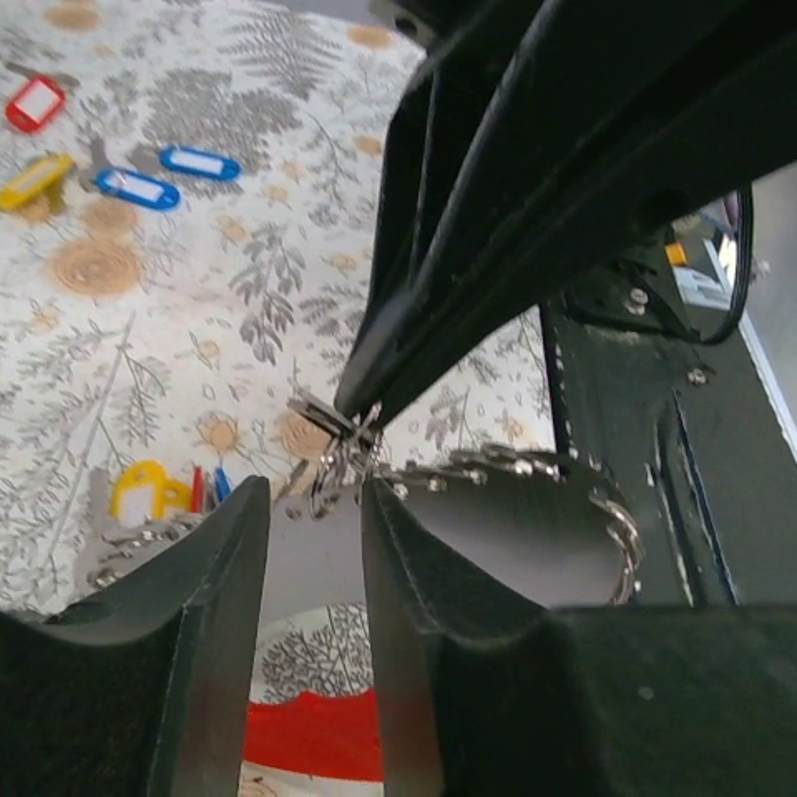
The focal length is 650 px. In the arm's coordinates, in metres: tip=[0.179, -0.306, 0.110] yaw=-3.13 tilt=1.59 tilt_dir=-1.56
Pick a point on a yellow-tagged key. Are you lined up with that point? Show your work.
Yellow-tagged key: at (48, 170)
Where the gripper would land if lowered straight down: (299, 532)
Gap right in the image ≈ -0.132 m
Gap up in the image ≈ 0.236 m
Image right, in the arm's axes = (cos(yaw), sin(yaw)) = (cos(-3.13), sin(-3.13)) = (-1.000, -0.012)
Image up, in the arm's axes = (-sin(yaw), cos(yaw)) = (0.012, -1.000)
Move = gap right * image right + gap up * image up = -0.132 * (-1.000, -0.012) + 0.236 * (0.012, -1.000) = (0.135, -0.234) m
Goal = tip + move = (0.179, -0.306) + (0.135, -0.234) = (0.314, -0.540) m
Distance to move = sqrt(0.135^2 + (-0.234)^2) = 0.270 m
Lined up (within 0.02 m)? 0.270 >= 0.02, so no
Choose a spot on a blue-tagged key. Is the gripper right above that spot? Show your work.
Blue-tagged key: at (122, 183)
Where the gripper would land if lowered straight down: (299, 532)
Gap right in the image ≈ -0.096 m
Gap up in the image ≈ 0.244 m
Image right, in the arm's axes = (cos(yaw), sin(yaw)) = (cos(-3.13), sin(-3.13)) = (-1.000, -0.012)
Image up, in the arm's axes = (-sin(yaw), cos(yaw)) = (0.012, -1.000)
Move = gap right * image right + gap up * image up = -0.096 * (-1.000, -0.012) + 0.244 * (0.012, -1.000) = (0.099, -0.243) m
Goal = tip + move = (0.179, -0.306) + (0.099, -0.243) = (0.278, -0.549) m
Distance to move = sqrt(0.099^2 + (-0.243)^2) = 0.262 m
Lined up (within 0.02 m)? 0.262 >= 0.02, so no
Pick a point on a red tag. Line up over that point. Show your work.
Red tag: at (34, 107)
Where the gripper would land if lowered straight down: (299, 532)
Gap right in the image ≈ -0.160 m
Gap up in the image ≈ 0.302 m
Image right, in the arm's axes = (cos(yaw), sin(yaw)) = (cos(-3.13), sin(-3.13)) = (-1.000, -0.012)
Image up, in the arm's axes = (-sin(yaw), cos(yaw)) = (0.012, -1.000)
Move = gap right * image right + gap up * image up = -0.160 * (-1.000, -0.012) + 0.302 * (0.012, -1.000) = (0.164, -0.300) m
Goal = tip + move = (0.179, -0.306) + (0.164, -0.300) = (0.343, -0.606) m
Distance to move = sqrt(0.164^2 + (-0.300)^2) = 0.342 m
Lined up before the move (within 0.02 m)? 0.342 >= 0.02, so no
